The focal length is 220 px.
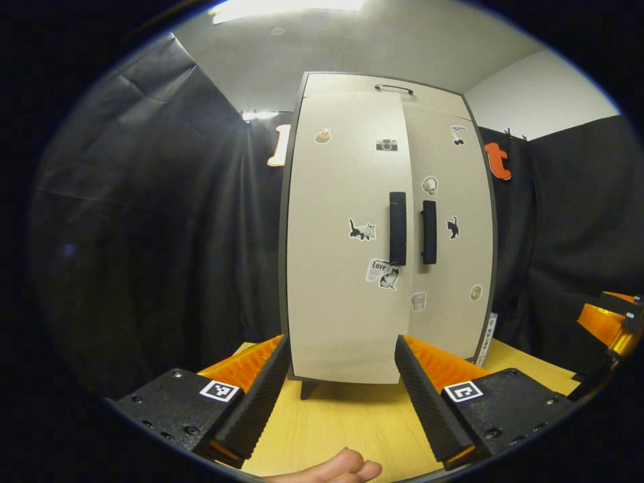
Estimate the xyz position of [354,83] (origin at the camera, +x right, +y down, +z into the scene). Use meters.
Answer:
(0.068, -0.460, 0.402)

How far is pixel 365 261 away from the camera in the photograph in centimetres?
35.1

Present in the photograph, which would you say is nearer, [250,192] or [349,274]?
[349,274]

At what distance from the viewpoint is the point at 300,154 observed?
0.37m

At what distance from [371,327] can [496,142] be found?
1.02m

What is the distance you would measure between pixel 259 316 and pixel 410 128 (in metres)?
0.95

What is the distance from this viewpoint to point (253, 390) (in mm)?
75

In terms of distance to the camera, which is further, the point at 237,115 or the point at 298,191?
the point at 237,115

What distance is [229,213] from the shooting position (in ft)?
2.51

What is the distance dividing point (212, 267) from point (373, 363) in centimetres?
60.6

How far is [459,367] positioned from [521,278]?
911mm

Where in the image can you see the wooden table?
[344,422]

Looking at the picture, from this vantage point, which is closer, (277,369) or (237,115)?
(277,369)

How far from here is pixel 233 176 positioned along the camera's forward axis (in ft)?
2.50

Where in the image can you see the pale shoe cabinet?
[344, 322]

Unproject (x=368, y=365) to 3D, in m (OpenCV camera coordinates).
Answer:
(0.082, 0.265, 0.335)

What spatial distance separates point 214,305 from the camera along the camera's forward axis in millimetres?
664

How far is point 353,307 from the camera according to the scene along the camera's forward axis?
1.148 feet

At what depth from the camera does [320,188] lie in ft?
1.21
